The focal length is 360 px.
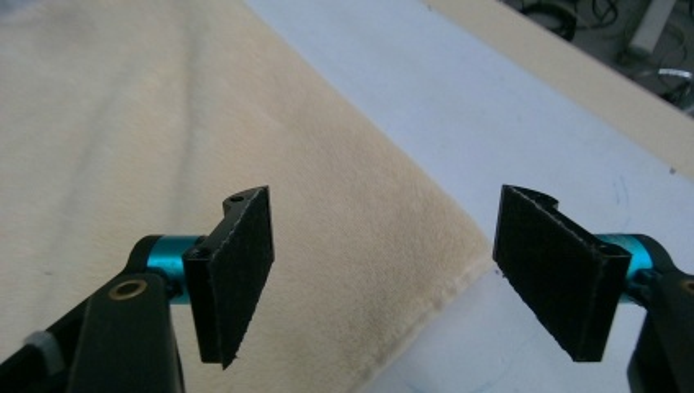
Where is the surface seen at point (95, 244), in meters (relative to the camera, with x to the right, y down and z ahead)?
(-0.133, 0.026, 0.187)

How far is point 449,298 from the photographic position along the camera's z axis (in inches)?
7.05

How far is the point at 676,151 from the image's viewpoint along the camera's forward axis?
22.7cm

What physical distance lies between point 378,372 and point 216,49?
24.0 cm

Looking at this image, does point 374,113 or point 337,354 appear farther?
point 374,113

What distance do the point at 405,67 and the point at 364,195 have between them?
0.110 metres

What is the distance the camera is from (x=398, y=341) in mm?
168

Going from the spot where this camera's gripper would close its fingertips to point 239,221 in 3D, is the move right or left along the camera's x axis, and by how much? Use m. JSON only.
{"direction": "left", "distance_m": 0.035}

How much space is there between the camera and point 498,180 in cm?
21.3

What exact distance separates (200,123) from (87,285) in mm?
111

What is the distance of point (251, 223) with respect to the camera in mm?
94

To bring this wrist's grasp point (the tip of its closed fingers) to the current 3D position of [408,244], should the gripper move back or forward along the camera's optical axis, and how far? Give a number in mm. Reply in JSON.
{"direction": "forward", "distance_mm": 80}

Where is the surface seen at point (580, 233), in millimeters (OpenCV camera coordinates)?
(51, 8, 77)

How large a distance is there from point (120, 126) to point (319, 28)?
0.159 meters

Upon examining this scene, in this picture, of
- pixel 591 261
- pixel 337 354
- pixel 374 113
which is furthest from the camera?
pixel 374 113

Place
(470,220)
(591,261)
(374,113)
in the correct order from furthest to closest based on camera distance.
1. (374,113)
2. (470,220)
3. (591,261)

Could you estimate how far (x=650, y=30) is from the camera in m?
1.150

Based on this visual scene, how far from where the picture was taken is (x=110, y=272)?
0.590ft

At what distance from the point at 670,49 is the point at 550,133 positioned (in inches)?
54.35

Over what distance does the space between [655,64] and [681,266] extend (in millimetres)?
1310

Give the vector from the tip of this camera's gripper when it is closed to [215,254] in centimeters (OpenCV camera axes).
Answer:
(-3.5, 0.5, -4.0)

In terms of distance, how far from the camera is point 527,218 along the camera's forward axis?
0.093 meters

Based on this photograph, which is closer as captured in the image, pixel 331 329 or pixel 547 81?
pixel 331 329

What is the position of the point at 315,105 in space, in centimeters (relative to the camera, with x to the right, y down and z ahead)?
(-2.1, -6.0, 23.7)

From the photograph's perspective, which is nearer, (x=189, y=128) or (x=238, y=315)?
(x=238, y=315)

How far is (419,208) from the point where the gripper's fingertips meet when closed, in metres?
0.096

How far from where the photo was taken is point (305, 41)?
26.8cm
